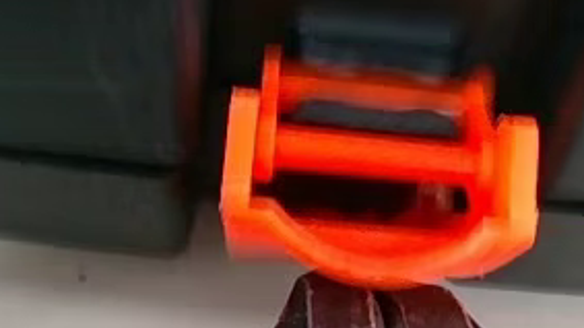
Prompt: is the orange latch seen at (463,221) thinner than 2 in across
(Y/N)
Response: Y

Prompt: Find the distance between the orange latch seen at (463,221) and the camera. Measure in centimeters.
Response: 7.4 cm

